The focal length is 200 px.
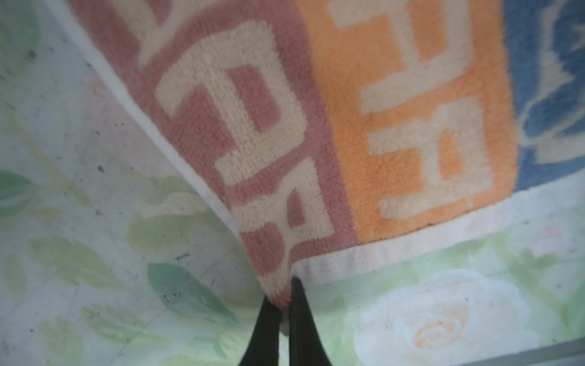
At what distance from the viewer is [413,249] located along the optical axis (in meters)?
0.090

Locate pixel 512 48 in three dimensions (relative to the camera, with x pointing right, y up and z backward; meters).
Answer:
(0.071, 0.037, -0.064)

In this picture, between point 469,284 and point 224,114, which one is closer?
point 224,114

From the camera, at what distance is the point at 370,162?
0.075 m

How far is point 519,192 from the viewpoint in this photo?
81 mm

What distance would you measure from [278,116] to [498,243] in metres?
0.109

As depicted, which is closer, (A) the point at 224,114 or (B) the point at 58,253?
(A) the point at 224,114

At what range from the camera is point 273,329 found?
0.217 ft

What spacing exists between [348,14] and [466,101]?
1.84 inches

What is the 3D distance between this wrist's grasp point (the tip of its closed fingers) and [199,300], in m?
0.041

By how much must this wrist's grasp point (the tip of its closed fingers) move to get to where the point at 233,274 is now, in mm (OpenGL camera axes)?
(-23, 9, 0)

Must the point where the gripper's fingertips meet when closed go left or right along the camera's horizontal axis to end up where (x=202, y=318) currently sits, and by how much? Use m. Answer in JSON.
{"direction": "left", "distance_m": 0.040}

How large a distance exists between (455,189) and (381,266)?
4.2 centimetres

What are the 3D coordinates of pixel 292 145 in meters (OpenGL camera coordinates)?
(0.003, 0.010, -0.073)

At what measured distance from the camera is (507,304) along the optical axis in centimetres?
10.0

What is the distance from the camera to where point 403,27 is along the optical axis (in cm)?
6.3

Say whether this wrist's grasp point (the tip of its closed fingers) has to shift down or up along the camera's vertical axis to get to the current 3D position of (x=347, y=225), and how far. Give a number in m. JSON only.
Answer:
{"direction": "up", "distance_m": 0.032}

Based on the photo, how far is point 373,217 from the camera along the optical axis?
8.2 centimetres

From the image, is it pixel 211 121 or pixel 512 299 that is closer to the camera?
pixel 211 121

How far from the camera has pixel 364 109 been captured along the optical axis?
7.0 centimetres

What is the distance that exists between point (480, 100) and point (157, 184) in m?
0.120

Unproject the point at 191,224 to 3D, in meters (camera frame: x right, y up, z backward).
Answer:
(-0.040, -0.019, -0.088)

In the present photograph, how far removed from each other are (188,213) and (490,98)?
11.6cm

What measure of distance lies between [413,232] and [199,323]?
10.8 cm

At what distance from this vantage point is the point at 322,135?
0.240 ft
